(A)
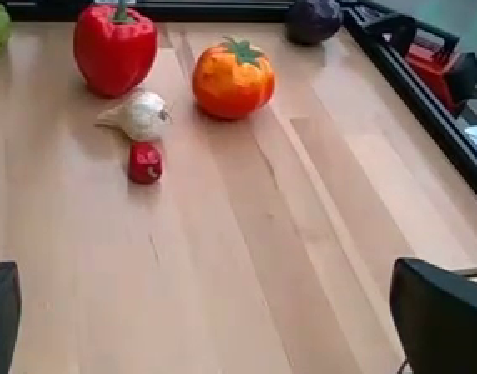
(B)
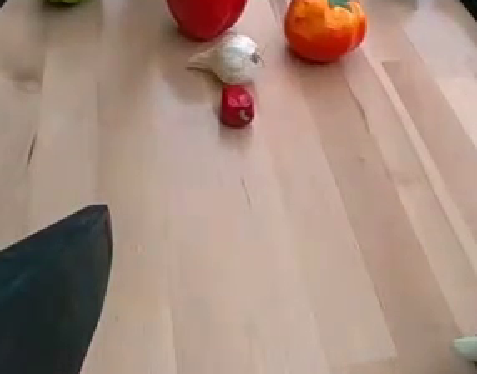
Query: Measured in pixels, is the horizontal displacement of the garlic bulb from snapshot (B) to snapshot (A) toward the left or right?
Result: left
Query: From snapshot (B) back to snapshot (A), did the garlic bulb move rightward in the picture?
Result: no
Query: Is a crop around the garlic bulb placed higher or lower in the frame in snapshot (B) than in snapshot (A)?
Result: higher
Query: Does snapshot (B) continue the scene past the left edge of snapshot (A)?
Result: yes
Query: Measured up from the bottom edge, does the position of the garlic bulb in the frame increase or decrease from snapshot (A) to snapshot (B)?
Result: increase
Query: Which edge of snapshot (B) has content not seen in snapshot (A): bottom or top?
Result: bottom
